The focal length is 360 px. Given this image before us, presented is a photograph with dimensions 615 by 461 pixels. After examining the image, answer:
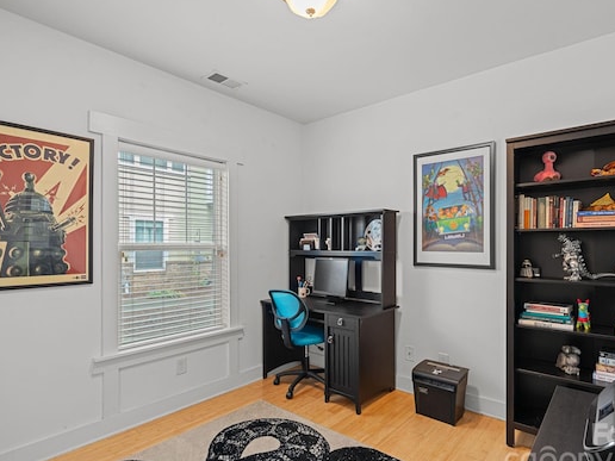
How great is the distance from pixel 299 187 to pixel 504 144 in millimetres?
2166

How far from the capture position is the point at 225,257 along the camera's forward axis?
3.41 m

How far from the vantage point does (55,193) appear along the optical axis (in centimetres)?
244

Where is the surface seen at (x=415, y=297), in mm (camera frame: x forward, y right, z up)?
(3154, 967, -596)

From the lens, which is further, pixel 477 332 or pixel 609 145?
pixel 477 332

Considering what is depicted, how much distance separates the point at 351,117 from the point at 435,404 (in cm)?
273

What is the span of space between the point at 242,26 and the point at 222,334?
2433mm

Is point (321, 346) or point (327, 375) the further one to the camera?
point (321, 346)

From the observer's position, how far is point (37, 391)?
7.68 ft

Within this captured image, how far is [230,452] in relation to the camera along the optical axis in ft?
7.64

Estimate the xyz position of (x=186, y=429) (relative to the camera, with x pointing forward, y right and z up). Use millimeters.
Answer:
(2662, -866, -1442)

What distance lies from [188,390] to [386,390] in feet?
5.55

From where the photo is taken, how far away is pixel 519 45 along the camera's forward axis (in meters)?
2.40

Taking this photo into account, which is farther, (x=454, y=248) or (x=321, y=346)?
(x=321, y=346)

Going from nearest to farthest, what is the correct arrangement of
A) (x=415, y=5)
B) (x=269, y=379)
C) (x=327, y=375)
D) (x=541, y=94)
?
(x=415, y=5) → (x=541, y=94) → (x=327, y=375) → (x=269, y=379)

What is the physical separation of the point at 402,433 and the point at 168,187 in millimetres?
2591

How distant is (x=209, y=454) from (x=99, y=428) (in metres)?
0.83

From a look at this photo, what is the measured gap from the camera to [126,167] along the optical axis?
2.82 metres

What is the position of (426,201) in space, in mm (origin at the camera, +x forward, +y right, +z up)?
(3104, 1041, 248)

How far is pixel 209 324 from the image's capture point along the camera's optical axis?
3309 millimetres

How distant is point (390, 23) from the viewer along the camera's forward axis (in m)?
2.22

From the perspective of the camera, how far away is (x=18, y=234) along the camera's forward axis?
2.31 metres

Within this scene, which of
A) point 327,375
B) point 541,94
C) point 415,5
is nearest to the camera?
point 415,5
